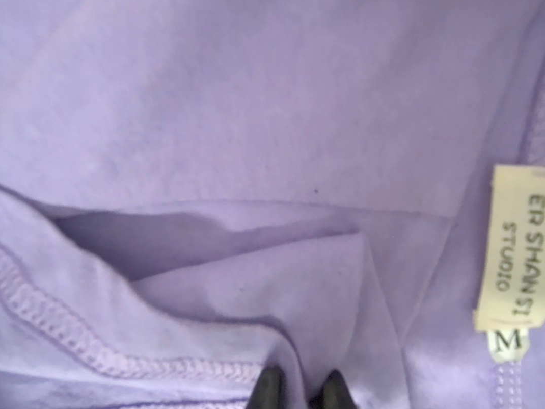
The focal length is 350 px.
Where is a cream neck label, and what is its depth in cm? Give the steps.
Location: (520, 250)
Edges: (509, 362), (535, 165)
Span in pixels = sqrt((535 - 509)**2 + (362 - 165)**2) = 199 px
True span ~ 5.0 cm
Depth = focal length * true span / span in pixels = 350 * 5.0 / 199 = 8.8 cm
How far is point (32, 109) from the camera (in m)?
0.074
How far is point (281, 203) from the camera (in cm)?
8.2
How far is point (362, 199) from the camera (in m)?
0.081
